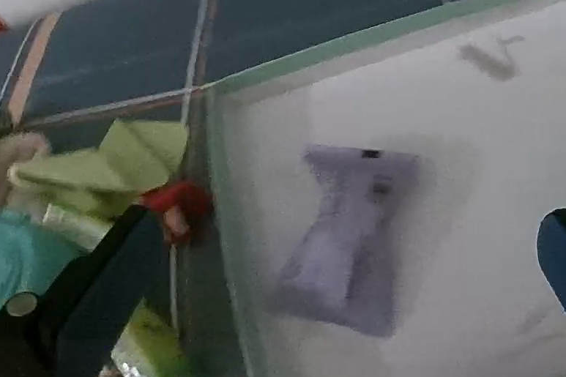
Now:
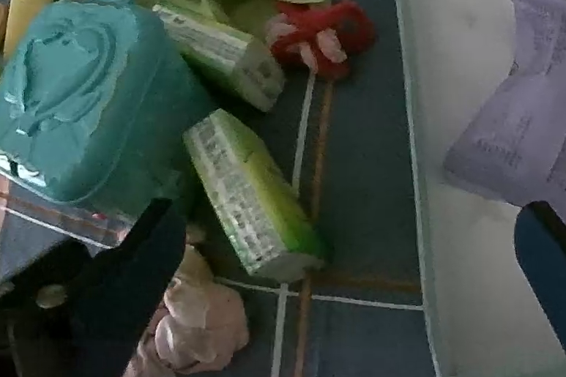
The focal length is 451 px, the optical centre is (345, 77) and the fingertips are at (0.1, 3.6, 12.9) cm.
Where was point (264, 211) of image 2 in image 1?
[139, 357]
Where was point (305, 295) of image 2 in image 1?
out of view
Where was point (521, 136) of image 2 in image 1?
[316, 279]
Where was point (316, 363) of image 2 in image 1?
out of view
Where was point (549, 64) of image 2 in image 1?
[330, 219]
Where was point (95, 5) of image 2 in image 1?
[3, 223]
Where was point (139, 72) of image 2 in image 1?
[41, 276]
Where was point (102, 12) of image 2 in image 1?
[8, 230]
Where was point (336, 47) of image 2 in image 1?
[180, 221]
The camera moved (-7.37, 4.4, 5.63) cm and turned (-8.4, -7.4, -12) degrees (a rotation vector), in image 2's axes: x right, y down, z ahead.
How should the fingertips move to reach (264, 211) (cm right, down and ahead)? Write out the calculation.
In image 1: (139, 357)
Lens distortion: too large to triangulate
Estimated depth ≈ 14.7 cm
Right of the camera ≈ -2.8 cm
Down from the camera ≈ 4.6 cm
From the fingertips = (right, down, depth) - fingertips = (-2.8, 4.6, 14.7) - (0.1, 3.6, 12.9) = (-2.9, 1.0, 1.8) cm
Is that point where the fingertips would close? maybe
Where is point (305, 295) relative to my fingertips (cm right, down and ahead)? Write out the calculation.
In image 1: out of view, so can't triangulate
Estimated depth ≈ 17.3 cm
Right of the camera ≈ -1.7 cm
Down from the camera ≈ 9.2 cm
From the fingertips = (right, down, depth) - fingertips = (-1.7, 9.2, 17.3) - (0.1, 3.6, 12.9) = (-1.8, 5.6, 4.4) cm
Is that point where the fingertips would close? no
